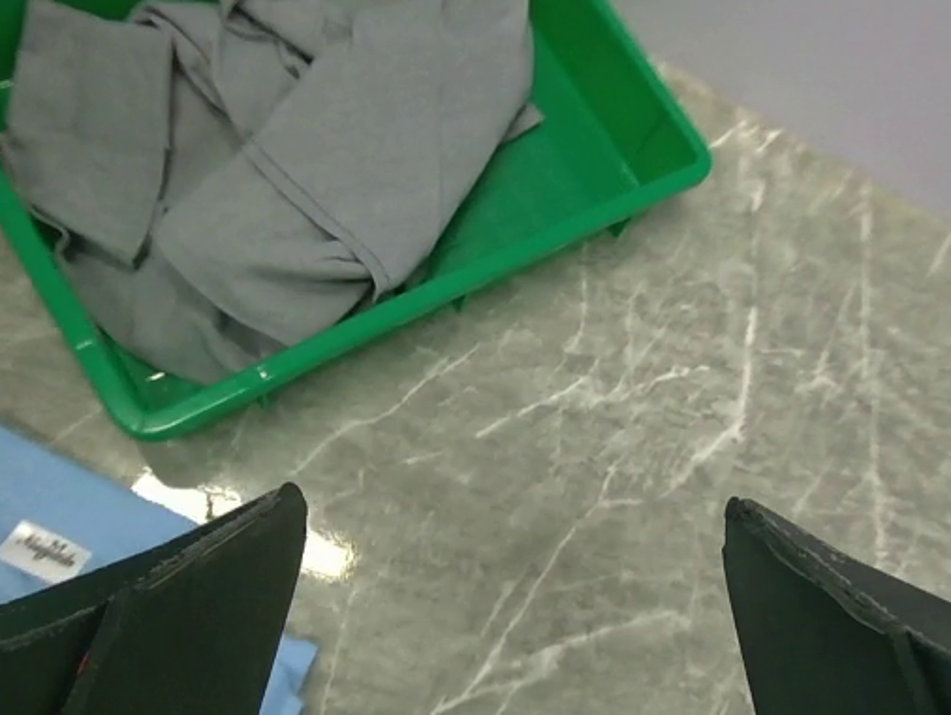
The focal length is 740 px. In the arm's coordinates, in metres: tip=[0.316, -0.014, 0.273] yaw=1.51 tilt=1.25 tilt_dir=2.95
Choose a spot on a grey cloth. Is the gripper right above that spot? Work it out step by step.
Grey cloth: pixel (249, 162)
Going straight down, the gripper lands at: (357, 614)
Error right in the picture ≈ -0.080 m
Error up in the picture ≈ 0.210 m
Picture right, in the arm's axes = (cos(yaw), sin(yaw)) = (cos(1.51), sin(1.51)) = (0.061, 0.998)
Picture up, in the arm's axes = (-sin(yaw), cos(yaw)) = (-0.998, 0.061)
Move = error right · picture right + error up · picture up = -0.080 · (0.061, 0.998) + 0.210 · (-0.998, 0.061) = (-0.214, -0.067) m
Target = tip + move = (0.316, -0.014) + (-0.214, -0.067) = (0.102, -0.081) m
Distance to move = √((-0.214)² + (-0.067)²) = 0.224 m
Lined up (within 0.02 m)? 0.224 ≥ 0.02, so no
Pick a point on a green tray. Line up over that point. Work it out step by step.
Green tray: pixel (615, 145)
Going straight down, the gripper lands at: (357, 614)
Error right in the picture ≈ 0.145 m
Error up in the picture ≈ 0.321 m
Picture right, in the arm's axes = (cos(yaw), sin(yaw)) = (cos(1.51), sin(1.51)) = (0.061, 0.998)
Picture up, in the arm's axes = (-sin(yaw), cos(yaw)) = (-0.998, 0.061)
Move = error right · picture right + error up · picture up = 0.145 · (0.061, 0.998) + 0.321 · (-0.998, 0.061) = (-0.312, 0.164) m
Target = tip + move = (0.316, -0.014) + (-0.312, 0.164) = (0.004, 0.150) m
Distance to move = √((-0.312)² + 0.164²) = 0.352 m
Lined up before moving (within 0.02 m)? 0.352 ≥ 0.02, so no
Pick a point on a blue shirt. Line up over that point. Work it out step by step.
Blue shirt: pixel (2, 482)
Going straight down, the gripper lands at: (357, 614)
Error right in the picture ≈ -0.162 m
Error up in the picture ≈ 0.048 m
Picture right, in the arm's axes = (cos(yaw), sin(yaw)) = (cos(1.51), sin(1.51)) = (0.061, 0.998)
Picture up, in the arm's axes = (-sin(yaw), cos(yaw)) = (-0.998, 0.061)
Move = error right · picture right + error up · picture up = -0.162 · (0.061, 0.998) + 0.048 · (-0.998, 0.061) = (-0.058, -0.159) m
Target = tip + move = (0.316, -0.014) + (-0.058, -0.159) = (0.258, -0.173) m
Distance to move = √((-0.058)² + (-0.159)²) = 0.169 m
Lined up before moving (within 0.02 m)? 0.169 ≥ 0.02, so no
